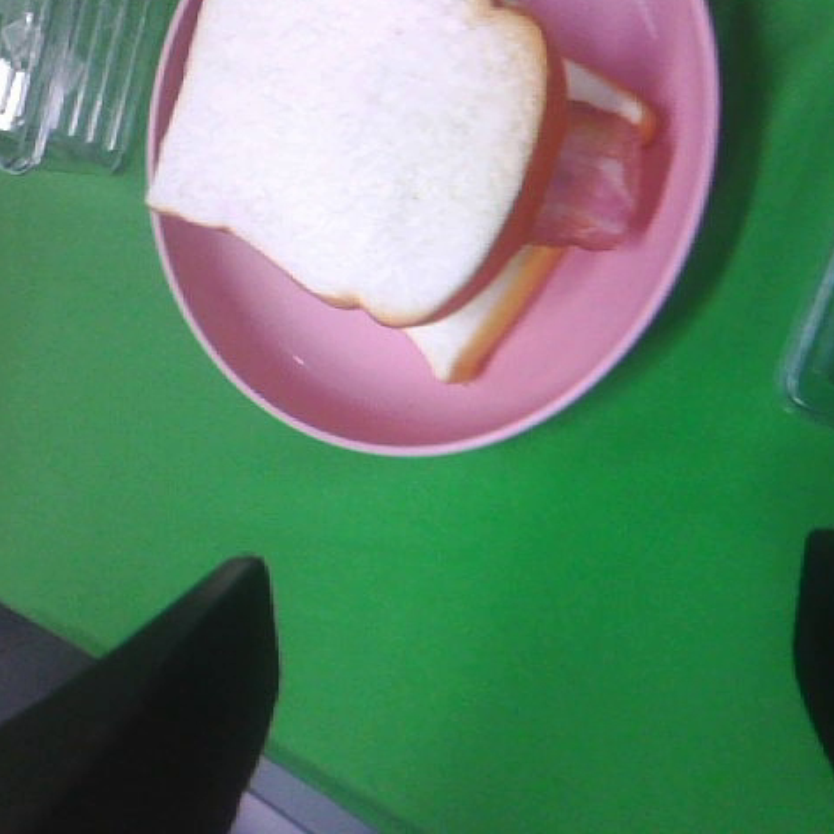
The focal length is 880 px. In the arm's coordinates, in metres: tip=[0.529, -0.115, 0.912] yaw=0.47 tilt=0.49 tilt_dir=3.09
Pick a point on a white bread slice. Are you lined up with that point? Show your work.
White bread slice: pixel (367, 133)
Spot straight below the gripper: (740, 414)
Error right in the picture ≈ -0.103 m
Error up in the picture ≈ 0.086 m
Picture right, in the arm's axes = (cos(yaw), sin(yaw)) = (cos(0.47), sin(0.47)) = (0.892, 0.453)
Picture up, in the arm's axes = (-sin(yaw), cos(yaw)) = (-0.453, 0.892)
Move = error right × picture right + error up × picture up = -0.103 × (0.892, 0.453) + 0.086 × (-0.453, 0.892) = (-0.131, 0.030) m
Goal = tip + move = (0.529, -0.115) + (-0.131, 0.030) = (0.398, -0.085) m
Length of the move = √((-0.131)² + 0.030²) = 0.134 m
Lined up (within 0.02 m)? 0.134 ≥ 0.02, so no
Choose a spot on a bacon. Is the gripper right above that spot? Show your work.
Bacon: pixel (586, 212)
Spot straight below the gripper: (740, 414)
Error right in the picture ≈ -0.044 m
Error up in the picture ≈ 0.063 m
Picture right, in the arm's axes = (cos(yaw), sin(yaw)) = (cos(0.47), sin(0.47)) = (0.892, 0.453)
Picture up, in the arm's axes = (-sin(yaw), cos(yaw)) = (-0.453, 0.892)
Move = error right × picture right + error up × picture up = -0.044 × (0.892, 0.453) + 0.063 × (-0.453, 0.892) = (-0.068, 0.036) m
Goal = tip + move = (0.529, -0.115) + (-0.068, 0.036) = (0.461, -0.079) m
Length of the move = √((-0.068)² + 0.036²) = 0.077 m
Lined up (within 0.02 m)? 0.077 ≥ 0.02, so no
